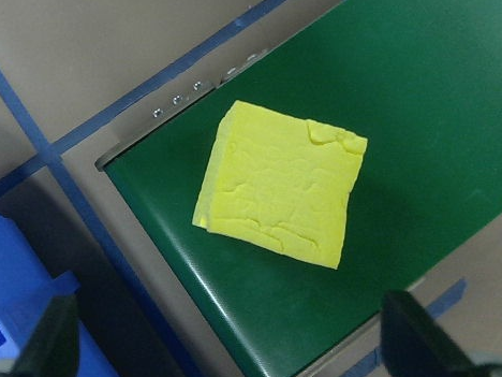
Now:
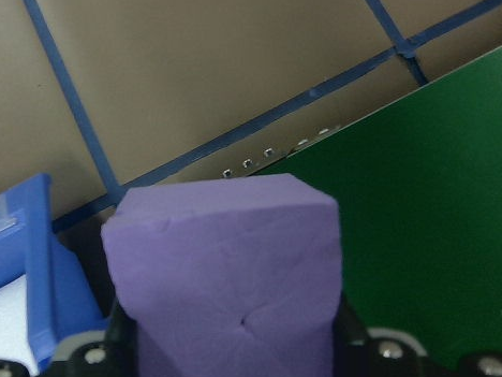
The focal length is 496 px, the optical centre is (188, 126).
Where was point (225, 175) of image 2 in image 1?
[156, 115]
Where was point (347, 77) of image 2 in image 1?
[270, 2]
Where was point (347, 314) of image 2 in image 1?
on the gripper
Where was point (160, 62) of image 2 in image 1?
[75, 8]
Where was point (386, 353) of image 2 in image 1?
on the gripper
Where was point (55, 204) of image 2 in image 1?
out of view
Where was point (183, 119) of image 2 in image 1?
[108, 65]
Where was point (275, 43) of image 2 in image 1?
out of view
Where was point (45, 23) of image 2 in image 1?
out of view
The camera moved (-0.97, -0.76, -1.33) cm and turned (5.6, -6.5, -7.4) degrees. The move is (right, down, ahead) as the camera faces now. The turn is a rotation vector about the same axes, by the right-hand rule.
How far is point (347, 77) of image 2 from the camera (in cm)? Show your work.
Match in image 1: (270, 2)
Lens distortion: small
Without the rotation = (270, 2) rotated by (-5.6, 6.5, 7.4) degrees = (339, 65)
Parallax in y = 65 - 77 = -12 px
Pixels from centre = 65 - 126 = -61 px
Depth = (focal length · move down - pixels from centre · move ahead) / parallax = (496 · (-0.76) - (-61) · (-1.33)) / (-12) = (-376.96 - 81.13) / (-12) = -458.09 / (-12) = 38.2 cm
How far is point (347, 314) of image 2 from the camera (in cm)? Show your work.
Match in image 1: it moves with the camera, so can't triangulate
Depth by eye ≈ 12.4 cm
